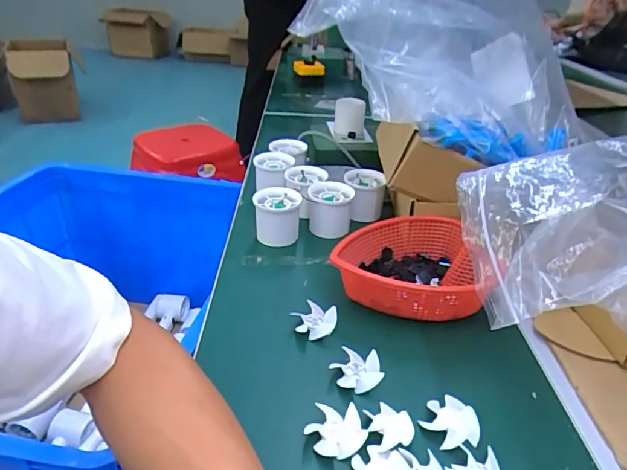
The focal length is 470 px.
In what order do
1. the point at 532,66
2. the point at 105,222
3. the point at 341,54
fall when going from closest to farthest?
the point at 532,66
the point at 105,222
the point at 341,54

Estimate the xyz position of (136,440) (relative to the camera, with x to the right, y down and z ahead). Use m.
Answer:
(-0.107, 0.124, 0.284)

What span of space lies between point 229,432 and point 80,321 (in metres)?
0.12

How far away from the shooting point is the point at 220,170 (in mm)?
1370

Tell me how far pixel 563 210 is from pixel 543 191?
19 mm

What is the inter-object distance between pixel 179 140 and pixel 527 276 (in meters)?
1.28

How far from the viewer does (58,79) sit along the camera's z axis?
2470 millimetres

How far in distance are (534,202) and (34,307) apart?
0.30 meters

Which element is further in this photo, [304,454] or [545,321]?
[545,321]

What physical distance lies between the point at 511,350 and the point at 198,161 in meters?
1.14

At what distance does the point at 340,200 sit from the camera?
1.842ft

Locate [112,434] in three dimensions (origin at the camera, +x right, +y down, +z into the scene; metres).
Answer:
(-0.129, 0.127, 0.301)

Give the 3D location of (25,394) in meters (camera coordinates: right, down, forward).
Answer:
(-0.169, 0.094, 0.276)

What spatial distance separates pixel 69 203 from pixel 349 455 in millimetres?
831

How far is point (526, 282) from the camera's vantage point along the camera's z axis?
11.65 inches

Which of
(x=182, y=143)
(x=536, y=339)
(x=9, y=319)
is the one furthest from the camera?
(x=182, y=143)

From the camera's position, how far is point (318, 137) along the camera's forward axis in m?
0.70

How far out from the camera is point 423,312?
0.44 m

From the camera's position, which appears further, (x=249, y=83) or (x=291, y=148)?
(x=249, y=83)

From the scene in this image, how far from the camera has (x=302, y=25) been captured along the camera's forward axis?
539mm

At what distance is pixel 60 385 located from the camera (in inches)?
11.51

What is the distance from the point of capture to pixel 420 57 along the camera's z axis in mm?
468

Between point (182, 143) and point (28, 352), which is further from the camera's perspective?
point (182, 143)
